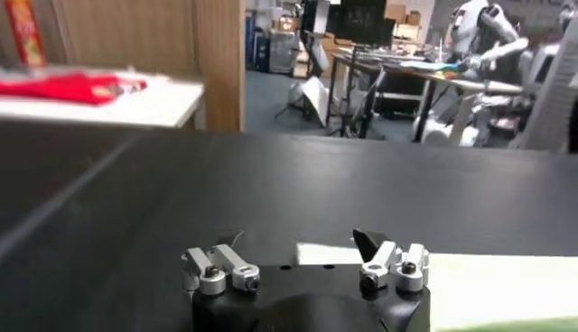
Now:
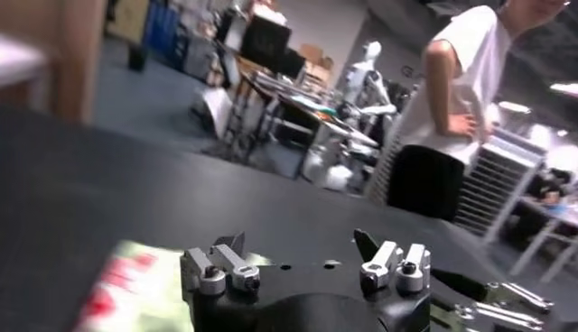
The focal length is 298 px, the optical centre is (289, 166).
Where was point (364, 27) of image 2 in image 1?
out of view
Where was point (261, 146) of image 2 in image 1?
[366, 124]
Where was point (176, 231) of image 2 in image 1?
[437, 218]
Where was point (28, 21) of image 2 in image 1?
[175, 62]
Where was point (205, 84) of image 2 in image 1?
[292, 78]
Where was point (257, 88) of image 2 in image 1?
[359, 66]
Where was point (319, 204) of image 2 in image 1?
[534, 167]
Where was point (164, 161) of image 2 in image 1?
[366, 153]
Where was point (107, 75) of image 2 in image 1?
hidden
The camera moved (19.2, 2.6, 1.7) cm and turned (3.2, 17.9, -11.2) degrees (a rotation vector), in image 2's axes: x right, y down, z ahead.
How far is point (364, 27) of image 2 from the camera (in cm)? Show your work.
Match in image 1: out of view, so can't triangulate
Depth ≈ 684.1 cm
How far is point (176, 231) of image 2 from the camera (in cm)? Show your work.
Match in image 1: (437, 218)
Lens distortion: small
Corrected for the turn = (437, 218) rotated by (-3.2, -17.9, 11.2) degrees = (322, 247)
Parallax in x = 322 - 176 = 146 px
Pixels from centre = 322 - 289 = 33 px
Depth = (focal length × move right - pixels from centre × move ahead) / parallax = (298 × 19.2 - 33 × 1.7) / 146 = (5721.6 - 56.1) / 146 = 5665.5 / 146 = 38.8 cm
